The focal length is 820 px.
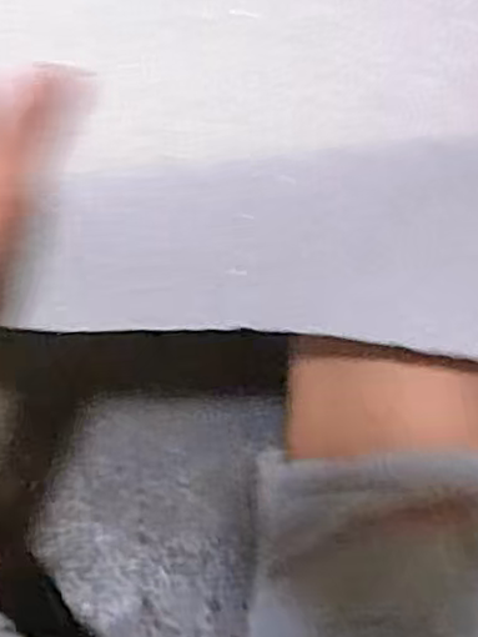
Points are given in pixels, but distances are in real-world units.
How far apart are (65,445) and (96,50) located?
0.51 m

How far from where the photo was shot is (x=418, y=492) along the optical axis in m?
0.47

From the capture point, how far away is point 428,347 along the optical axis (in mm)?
433

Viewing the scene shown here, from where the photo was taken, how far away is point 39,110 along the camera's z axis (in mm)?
344

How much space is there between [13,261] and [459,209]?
8.27 inches

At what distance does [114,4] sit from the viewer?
0.35m

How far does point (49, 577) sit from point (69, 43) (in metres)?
0.54

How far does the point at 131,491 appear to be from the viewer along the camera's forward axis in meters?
0.78

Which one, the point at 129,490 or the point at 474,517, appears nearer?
the point at 474,517

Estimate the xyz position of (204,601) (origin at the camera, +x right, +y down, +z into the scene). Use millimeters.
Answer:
(-35, 250, 764)

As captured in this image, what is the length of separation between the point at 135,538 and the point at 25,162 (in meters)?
0.50

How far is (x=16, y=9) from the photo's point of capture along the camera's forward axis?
1.105 feet

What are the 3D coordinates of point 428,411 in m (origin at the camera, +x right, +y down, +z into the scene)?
(0.101, 0.049, 0.474)

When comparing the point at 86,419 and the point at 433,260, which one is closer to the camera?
the point at 433,260

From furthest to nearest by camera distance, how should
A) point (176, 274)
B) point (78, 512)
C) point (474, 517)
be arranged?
point (78, 512), point (474, 517), point (176, 274)

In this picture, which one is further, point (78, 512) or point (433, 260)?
point (78, 512)

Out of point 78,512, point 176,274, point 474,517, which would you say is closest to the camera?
point 176,274

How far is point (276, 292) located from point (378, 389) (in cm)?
10.6

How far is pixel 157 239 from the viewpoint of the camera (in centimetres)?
39.4

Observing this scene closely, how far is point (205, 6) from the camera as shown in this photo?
0.36 meters

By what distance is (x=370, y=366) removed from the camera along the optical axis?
0.49 m

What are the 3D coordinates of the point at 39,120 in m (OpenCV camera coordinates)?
(-0.087, -0.086, 0.345)

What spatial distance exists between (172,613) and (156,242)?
0.47 metres
